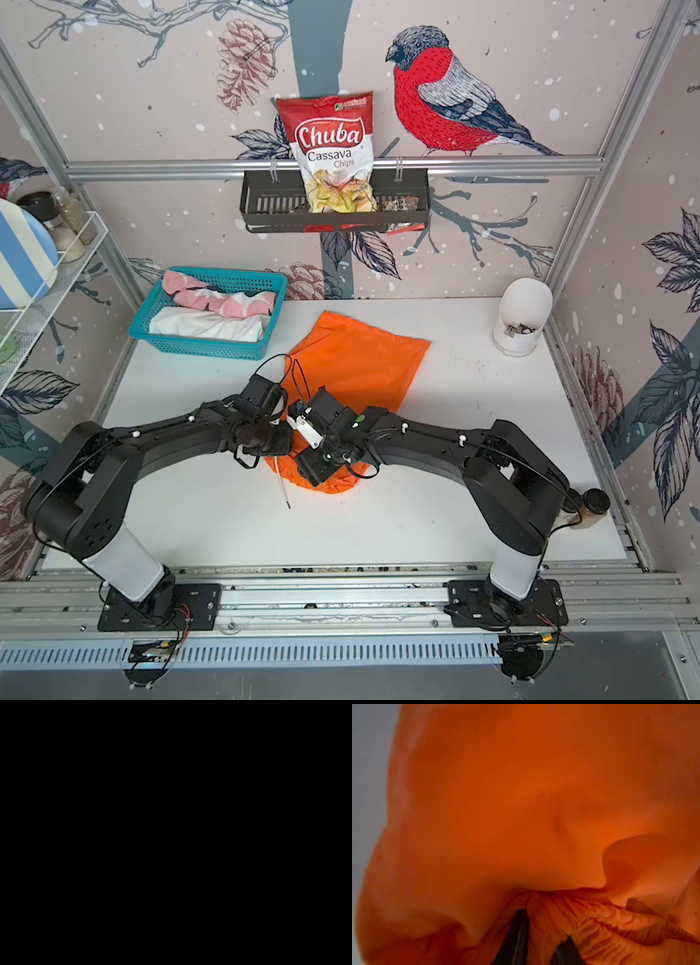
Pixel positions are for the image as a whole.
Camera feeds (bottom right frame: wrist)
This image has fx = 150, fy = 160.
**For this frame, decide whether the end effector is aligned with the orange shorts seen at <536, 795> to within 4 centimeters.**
nope

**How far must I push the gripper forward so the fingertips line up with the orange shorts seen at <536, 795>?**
0.5 inches

